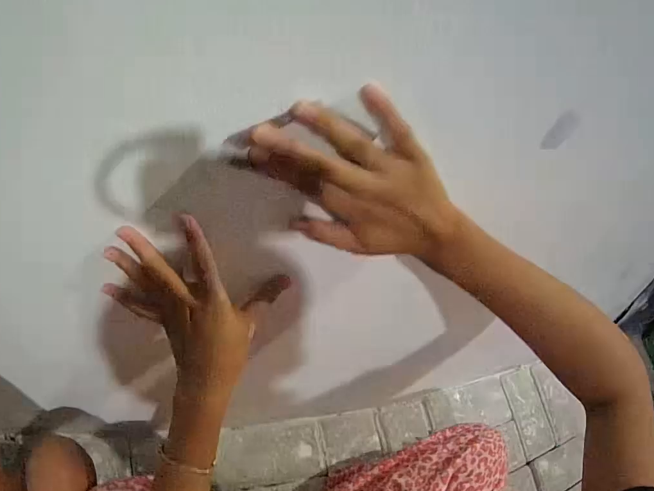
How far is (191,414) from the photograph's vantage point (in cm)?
30.1

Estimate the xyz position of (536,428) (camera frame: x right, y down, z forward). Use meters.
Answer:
(0.510, 0.406, 0.754)

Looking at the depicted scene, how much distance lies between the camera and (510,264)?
28.9 cm

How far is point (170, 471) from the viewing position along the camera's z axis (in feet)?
0.935

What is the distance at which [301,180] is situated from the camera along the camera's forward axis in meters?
0.262

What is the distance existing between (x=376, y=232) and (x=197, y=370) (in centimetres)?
18.3

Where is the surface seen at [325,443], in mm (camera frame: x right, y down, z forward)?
(9, 343, 631)

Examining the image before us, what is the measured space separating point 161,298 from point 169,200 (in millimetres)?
91

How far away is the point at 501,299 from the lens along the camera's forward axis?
11.60 inches

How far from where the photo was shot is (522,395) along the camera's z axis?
2.587 feet

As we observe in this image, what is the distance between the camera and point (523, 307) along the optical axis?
0.948 ft

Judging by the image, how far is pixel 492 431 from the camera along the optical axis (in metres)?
0.516

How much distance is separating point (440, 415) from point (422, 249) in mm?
557

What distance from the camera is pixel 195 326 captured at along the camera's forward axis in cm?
30.4

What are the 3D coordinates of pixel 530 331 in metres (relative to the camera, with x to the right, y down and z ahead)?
(0.171, 0.067, 0.290)
